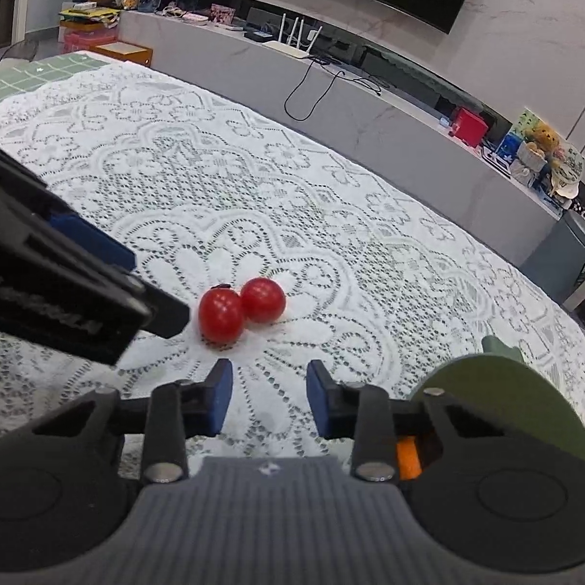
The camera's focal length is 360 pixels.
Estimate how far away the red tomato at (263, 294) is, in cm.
23.2
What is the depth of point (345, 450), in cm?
19.6
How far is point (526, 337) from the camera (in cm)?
33.3
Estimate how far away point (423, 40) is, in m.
1.211
